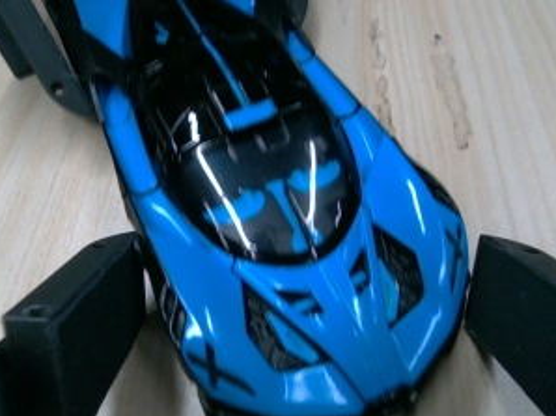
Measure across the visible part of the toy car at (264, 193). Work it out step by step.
Physical size ≈ 6.2 cm
Edges: (146, 236), (399, 145)
Size in the image = √((399 - 146)² + (236 - 145)²) = 269 px
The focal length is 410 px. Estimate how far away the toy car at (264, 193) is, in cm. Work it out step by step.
Distance = focal length × physical size / size in the image = 410 × 6.2 / 269 = 9.4 cm
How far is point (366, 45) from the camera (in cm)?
15.3
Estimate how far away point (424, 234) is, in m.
0.09
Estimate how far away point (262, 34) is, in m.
0.10
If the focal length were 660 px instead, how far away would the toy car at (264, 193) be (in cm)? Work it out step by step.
Distance = focal length × physical size / size in the image = 660 × 6.2 / 269 = 15.2 cm
